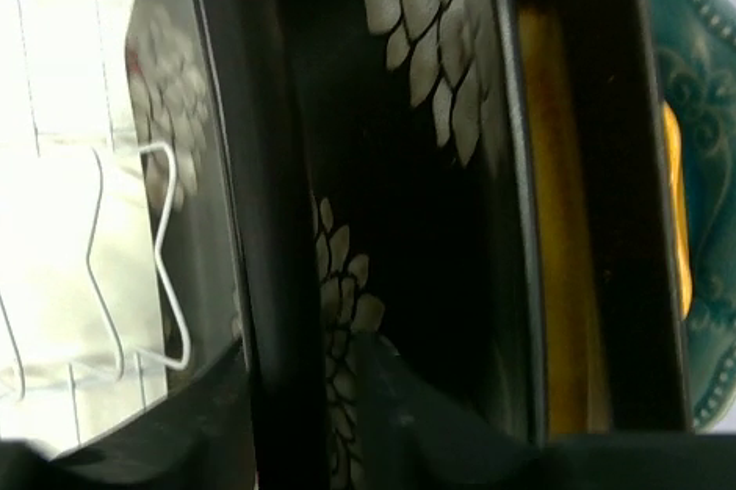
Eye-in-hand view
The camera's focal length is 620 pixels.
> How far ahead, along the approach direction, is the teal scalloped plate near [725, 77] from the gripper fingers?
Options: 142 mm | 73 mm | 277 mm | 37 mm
73 mm
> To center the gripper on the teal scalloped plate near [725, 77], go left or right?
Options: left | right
right
